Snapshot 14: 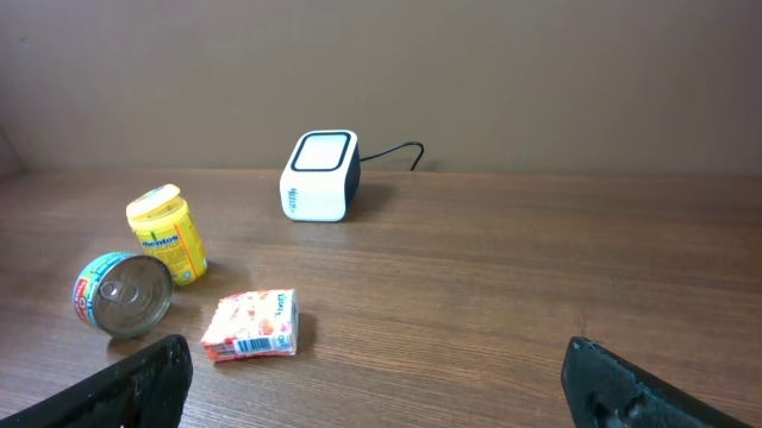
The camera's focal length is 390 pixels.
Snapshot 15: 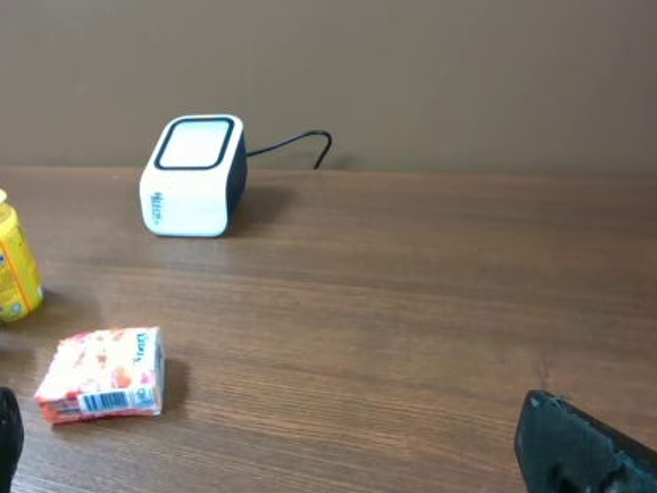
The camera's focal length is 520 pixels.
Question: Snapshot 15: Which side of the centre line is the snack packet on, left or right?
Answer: Left

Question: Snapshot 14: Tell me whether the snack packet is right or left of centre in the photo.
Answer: Left

